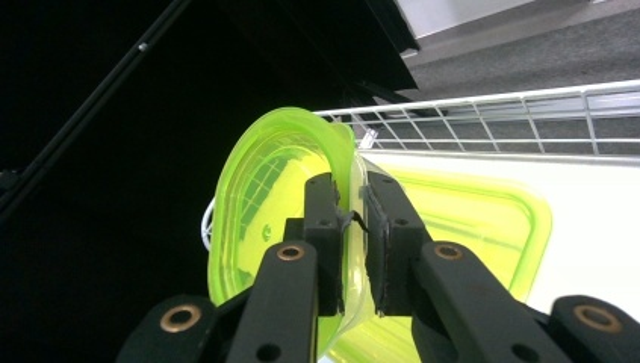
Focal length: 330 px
The green container at (475, 227) appears at a camera distance of 6 inches.
Looking at the surface at (191, 96) and the surface at (481, 223), the one further back is the surface at (191, 96).
Between the surface at (165, 96) and the surface at (327, 73), the one that comes first in depth is the surface at (165, 96).
From the viewpoint of this photo, the surface at (111, 253) is 42 inches away.
In camera coordinates, the surface at (164, 127) has a depth of 44 inches.
Going straight from the green container at (475, 227) to the surface at (164, 127) covers 45 inches.
Seen from the camera, the surface at (217, 70) lies at a depth of 48 inches.
